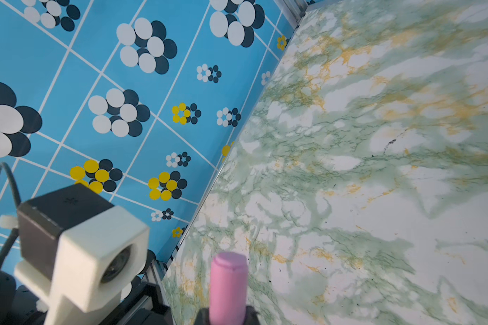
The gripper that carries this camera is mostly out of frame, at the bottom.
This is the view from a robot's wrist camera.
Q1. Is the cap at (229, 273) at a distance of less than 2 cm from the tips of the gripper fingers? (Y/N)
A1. N

